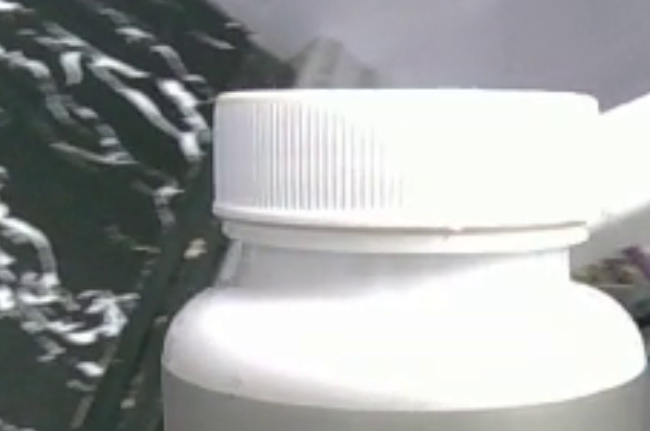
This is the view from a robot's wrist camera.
So how long's the white round cap at (306, 156)?
(A) 2.0 centimetres (B) 1.2 centimetres (C) 3.4 centimetres
(C) 3.4 centimetres
Estimate how far the white round cap at (306, 156) lies from the bottle at (401, 406) in the physical scene. I need it in cm.
2.4 centimetres.
Tell me the width of the white round cap at (306, 156) in the real world. I need it in cm.
1.2 centimetres.
Estimate the distance between the camera and the bottle at (401, 406).
(A) 4.5 centimetres (B) 2.1 centimetres (C) 9.7 centimetres
(C) 9.7 centimetres
